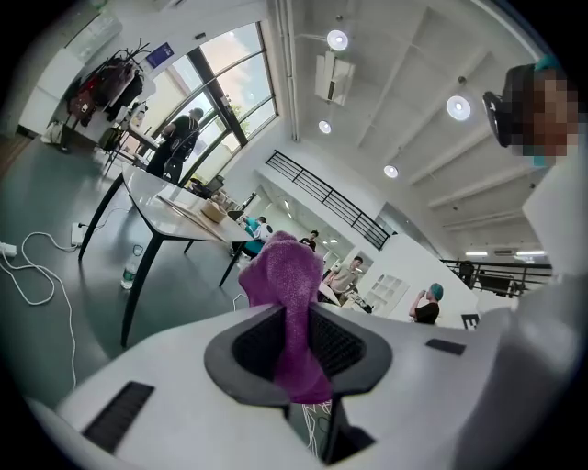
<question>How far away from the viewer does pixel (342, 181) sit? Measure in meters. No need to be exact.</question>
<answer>5.51 m</answer>
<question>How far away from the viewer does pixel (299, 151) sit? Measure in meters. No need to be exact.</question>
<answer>5.79 m</answer>
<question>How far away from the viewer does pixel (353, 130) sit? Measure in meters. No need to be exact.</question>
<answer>4.66 m</answer>
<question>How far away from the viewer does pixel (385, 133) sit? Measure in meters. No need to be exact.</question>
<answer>3.94 m</answer>
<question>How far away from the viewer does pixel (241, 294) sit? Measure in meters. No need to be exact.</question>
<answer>1.73 m</answer>
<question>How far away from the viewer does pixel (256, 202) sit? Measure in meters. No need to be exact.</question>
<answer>7.92 m</answer>
